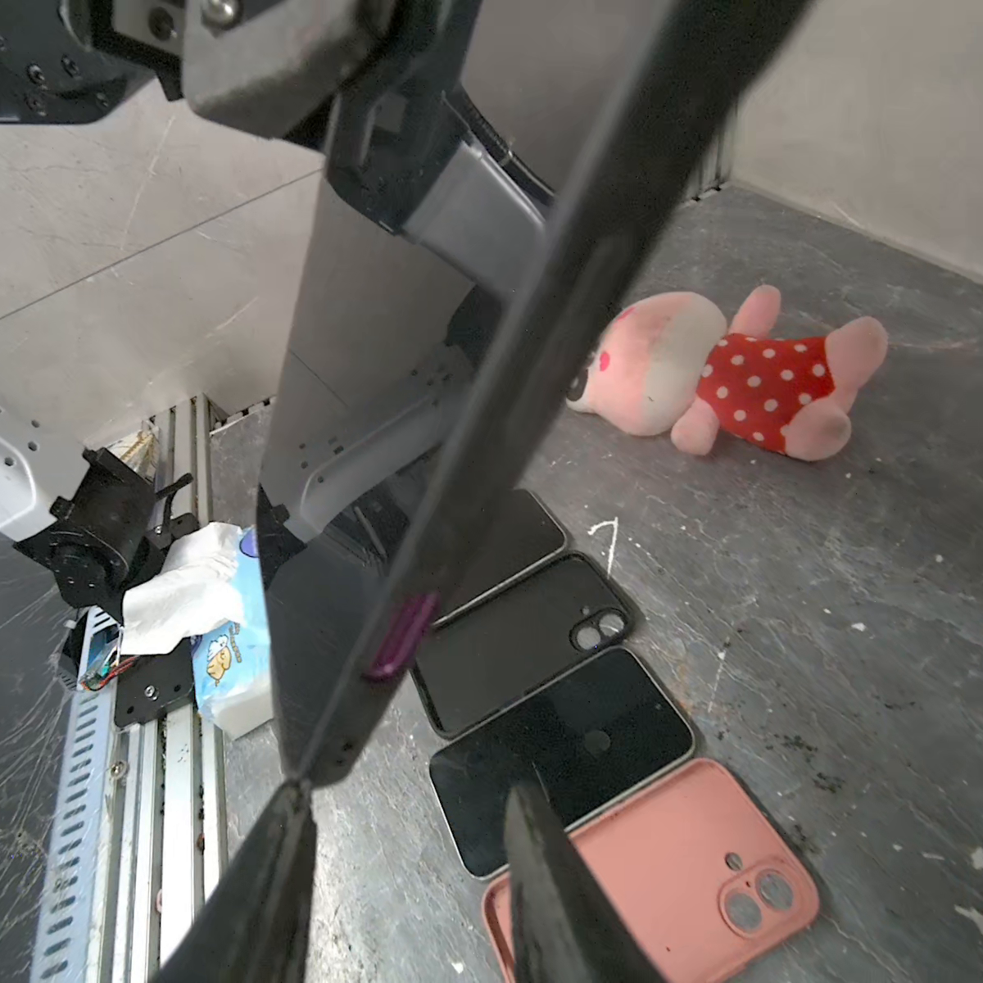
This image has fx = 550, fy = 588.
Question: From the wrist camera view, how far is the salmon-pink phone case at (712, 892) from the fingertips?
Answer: 26.4 centimeters

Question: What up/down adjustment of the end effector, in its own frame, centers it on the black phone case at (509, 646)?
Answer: 17.1 centimeters down

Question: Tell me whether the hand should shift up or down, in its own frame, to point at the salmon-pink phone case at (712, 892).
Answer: down

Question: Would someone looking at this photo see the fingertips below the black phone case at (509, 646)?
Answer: yes

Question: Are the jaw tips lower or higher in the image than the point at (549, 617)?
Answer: lower

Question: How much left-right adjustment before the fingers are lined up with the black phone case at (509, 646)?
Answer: 6.4 centimeters right

